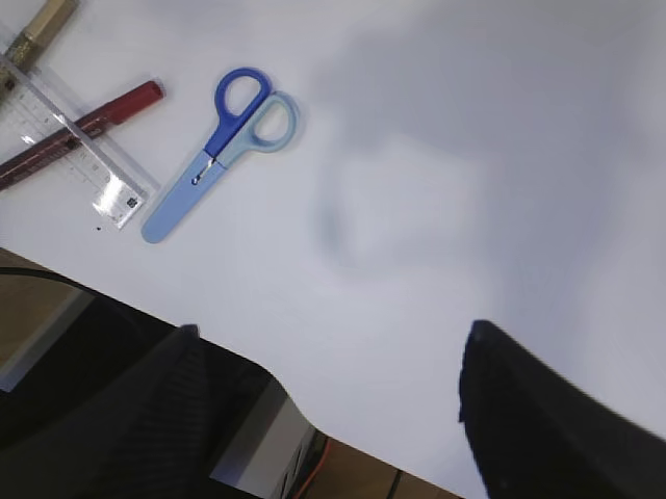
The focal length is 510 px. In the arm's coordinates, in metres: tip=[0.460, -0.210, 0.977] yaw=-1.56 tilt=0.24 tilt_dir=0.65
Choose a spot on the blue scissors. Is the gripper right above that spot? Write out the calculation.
Blue scissors: pixel (234, 137)
Where the gripper would land: (368, 200)
Gap right in the image ≈ -0.079 m
Gap up in the image ≈ 0.036 m
Image right, in the arm's axes = (cos(yaw), sin(yaw)) = (cos(-1.56), sin(-1.56)) = (0.011, -1.000)
Image up, in the arm's axes = (-sin(yaw), cos(yaw)) = (1.000, 0.011)
Move = gap right × image right + gap up × image up = -0.079 × (0.011, -1.000) + 0.036 × (1.000, 0.011) = (0.035, 0.079) m
Goal = tip + move = (0.460, -0.210) + (0.035, 0.079) = (0.495, -0.131) m
Length of the move = √(0.035² + 0.079²) = 0.086 m
Lined up (within 0.02 m)? 0.086 ≥ 0.02, so no
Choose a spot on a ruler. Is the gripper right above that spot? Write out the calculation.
Ruler: pixel (31, 116)
Where the gripper would land: (368, 200)
Gap right in the image ≈ -0.209 m
Gap up in the image ≈ 0.046 m
Image right, in the arm's axes = (cos(yaw), sin(yaw)) = (cos(-1.56), sin(-1.56)) = (0.011, -1.000)
Image up, in the arm's axes = (-sin(yaw), cos(yaw)) = (1.000, 0.011)
Move = gap right × image right + gap up × image up = -0.209 × (0.011, -1.000) + 0.046 × (1.000, 0.011) = (0.044, 0.210) m
Goal = tip + move = (0.460, -0.210) + (0.044, 0.210) = (0.504, 0.000) m
Length of the move = √(0.044² + 0.210²) = 0.215 m
Lined up (within 0.02 m)? 0.215 ≥ 0.02, so no
